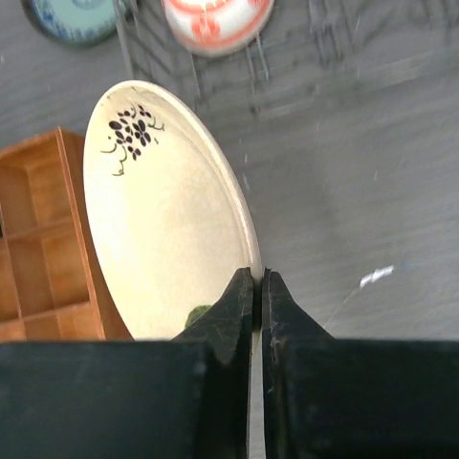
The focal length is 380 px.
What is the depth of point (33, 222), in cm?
41.2
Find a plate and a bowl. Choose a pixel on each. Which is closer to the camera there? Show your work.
Plate: pixel (171, 229), depth ~ 19.6 cm
Bowl: pixel (216, 28), depth ~ 34.0 cm
Comparison: 19.6 < 34.0
Closer: plate
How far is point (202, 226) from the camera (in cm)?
17.9
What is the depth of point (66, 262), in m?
0.409
